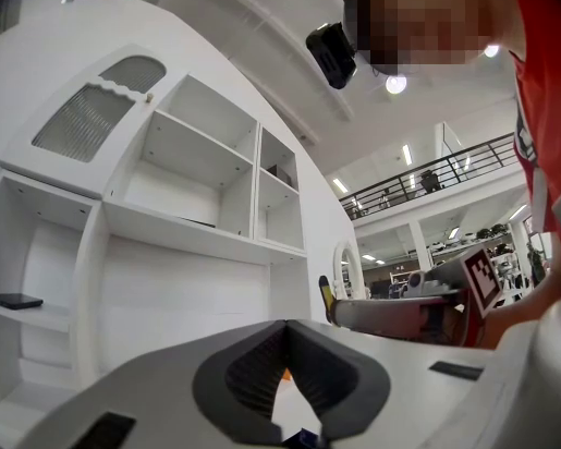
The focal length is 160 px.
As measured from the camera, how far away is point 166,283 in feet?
1.47

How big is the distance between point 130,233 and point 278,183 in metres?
0.57

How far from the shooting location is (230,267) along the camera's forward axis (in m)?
0.64

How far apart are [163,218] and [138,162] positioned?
375mm

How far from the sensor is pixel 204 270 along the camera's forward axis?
1.834 feet

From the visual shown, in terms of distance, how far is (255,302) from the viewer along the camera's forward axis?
0.67 metres

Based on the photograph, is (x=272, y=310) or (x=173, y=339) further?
(x=272, y=310)

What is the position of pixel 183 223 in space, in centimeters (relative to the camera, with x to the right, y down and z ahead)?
(-22.1, -0.5, 34.1)

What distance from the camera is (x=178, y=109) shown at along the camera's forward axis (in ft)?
1.96

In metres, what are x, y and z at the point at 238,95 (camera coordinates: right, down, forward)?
(-0.321, -1.033, 1.122)

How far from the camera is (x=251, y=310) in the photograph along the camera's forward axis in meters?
0.64

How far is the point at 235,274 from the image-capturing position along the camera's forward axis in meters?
0.65

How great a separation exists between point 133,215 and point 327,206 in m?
1.67

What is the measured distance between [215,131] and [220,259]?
62.9 cm

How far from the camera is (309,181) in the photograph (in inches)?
61.98

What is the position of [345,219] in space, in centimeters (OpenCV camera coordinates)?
(88.1, -7.6, 215.2)

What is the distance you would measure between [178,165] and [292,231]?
54.2cm

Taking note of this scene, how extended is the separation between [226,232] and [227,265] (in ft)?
0.87

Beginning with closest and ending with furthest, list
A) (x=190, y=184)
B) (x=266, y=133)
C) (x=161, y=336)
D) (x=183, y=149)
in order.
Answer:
(x=161, y=336), (x=183, y=149), (x=190, y=184), (x=266, y=133)

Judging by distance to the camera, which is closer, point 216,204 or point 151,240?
point 151,240

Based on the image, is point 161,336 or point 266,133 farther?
point 266,133

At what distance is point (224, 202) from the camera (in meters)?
0.66

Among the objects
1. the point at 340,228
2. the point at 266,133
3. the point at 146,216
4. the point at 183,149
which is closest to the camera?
the point at 146,216
